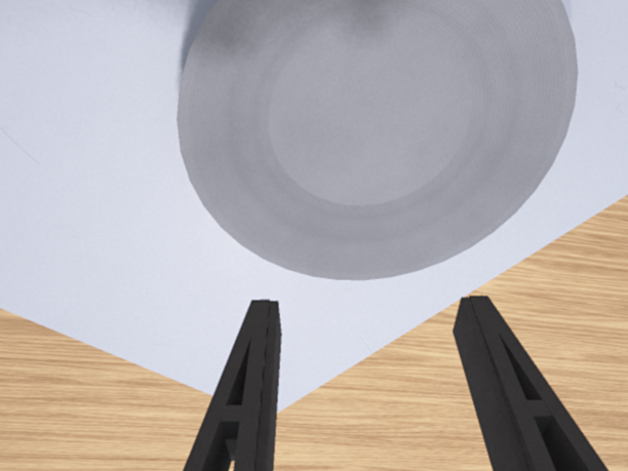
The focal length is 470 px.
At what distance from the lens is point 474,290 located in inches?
11.19

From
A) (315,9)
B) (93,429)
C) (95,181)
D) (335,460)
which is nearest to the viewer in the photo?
(315,9)

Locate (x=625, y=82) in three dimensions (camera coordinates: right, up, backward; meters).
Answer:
(0.134, 0.066, -0.203)

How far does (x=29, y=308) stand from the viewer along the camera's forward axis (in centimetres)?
26.7

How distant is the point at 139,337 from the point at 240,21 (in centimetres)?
20.4

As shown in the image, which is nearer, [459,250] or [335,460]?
[459,250]

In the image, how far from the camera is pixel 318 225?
9.05 inches

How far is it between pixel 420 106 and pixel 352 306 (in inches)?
5.15

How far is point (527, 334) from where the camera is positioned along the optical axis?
0.32 metres

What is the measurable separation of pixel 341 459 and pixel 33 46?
1.248 ft

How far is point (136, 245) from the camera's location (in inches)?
9.58

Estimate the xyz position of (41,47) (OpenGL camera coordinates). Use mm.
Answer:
(-102, 70, -179)

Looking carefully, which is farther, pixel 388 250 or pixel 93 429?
pixel 93 429

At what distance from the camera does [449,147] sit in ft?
0.70

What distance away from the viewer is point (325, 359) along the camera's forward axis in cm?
31.8

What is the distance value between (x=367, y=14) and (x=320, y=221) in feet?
0.31

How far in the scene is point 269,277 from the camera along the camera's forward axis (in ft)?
0.87
